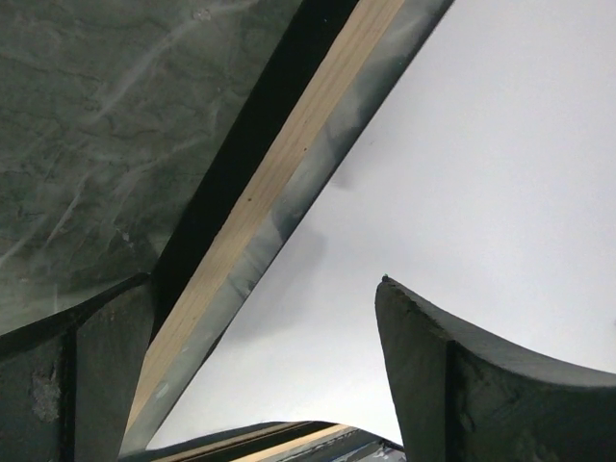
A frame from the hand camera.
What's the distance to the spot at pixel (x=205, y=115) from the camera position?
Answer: approximately 126mm
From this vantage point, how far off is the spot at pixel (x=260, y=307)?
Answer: approximately 199mm
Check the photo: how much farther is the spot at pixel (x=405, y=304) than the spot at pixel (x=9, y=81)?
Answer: approximately 26mm
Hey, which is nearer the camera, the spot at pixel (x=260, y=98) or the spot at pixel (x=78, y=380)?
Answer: the spot at pixel (x=78, y=380)
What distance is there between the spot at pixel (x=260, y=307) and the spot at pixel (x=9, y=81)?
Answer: approximately 137mm
